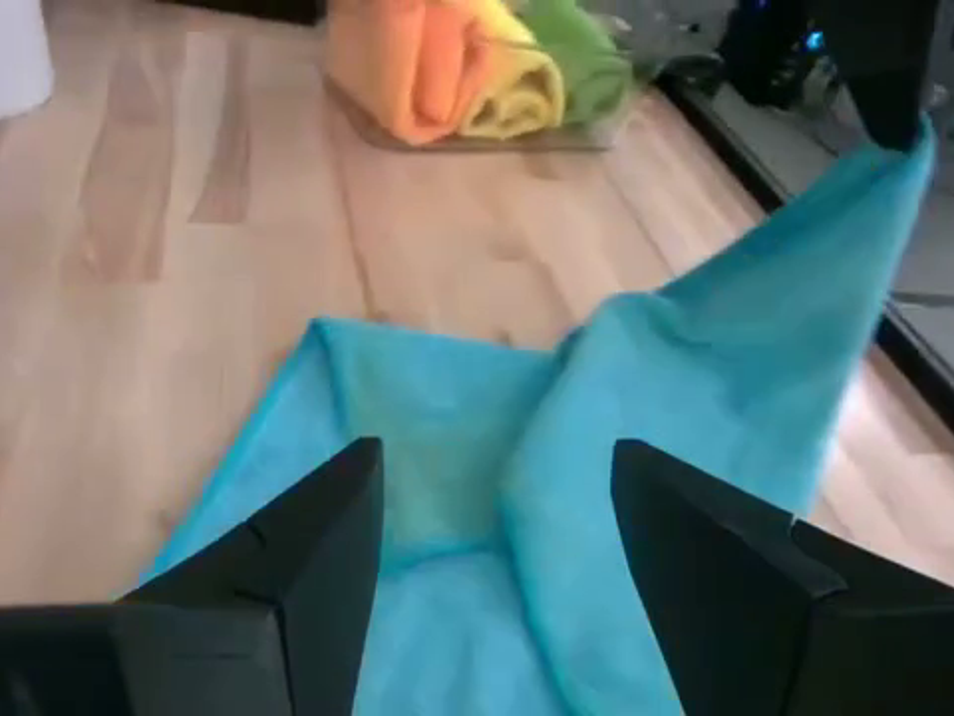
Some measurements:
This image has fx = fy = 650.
**gripper-frame offset to the orange towel at (406, 52)?
A: right 4.1 centimetres, up 9.1 centimetres, forward 34.7 centimetres
B: right 4.1 centimetres, down 9.1 centimetres, forward 34.7 centimetres
C: left 4.1 centimetres, down 9.1 centimetres, forward 34.7 centimetres
D: left 4.1 centimetres, up 9.1 centimetres, forward 34.7 centimetres**
D

**Along the direction of approach, how far does the bright blue microfiber towel at (507, 436) lie ahead of the tips?
A: 29.3 centimetres
B: 16.7 centimetres**
B

